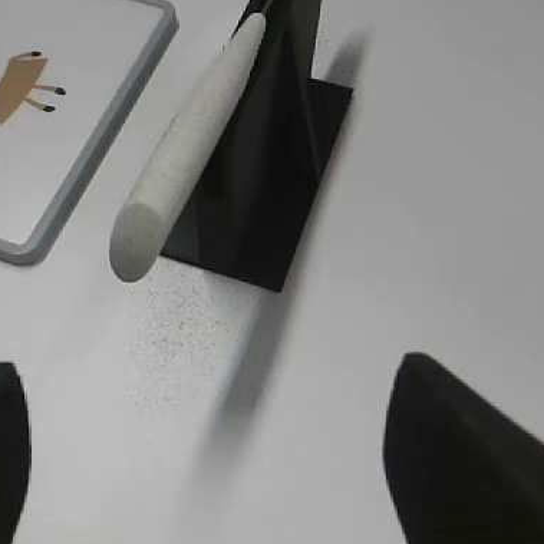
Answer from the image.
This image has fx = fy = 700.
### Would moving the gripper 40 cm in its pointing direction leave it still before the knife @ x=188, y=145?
No.

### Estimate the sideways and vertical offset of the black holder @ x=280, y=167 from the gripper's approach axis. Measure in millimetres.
47 mm to the right, 45 mm down.

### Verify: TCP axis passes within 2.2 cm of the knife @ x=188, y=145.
Yes.

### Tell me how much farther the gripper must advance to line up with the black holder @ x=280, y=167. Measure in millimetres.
304 mm.

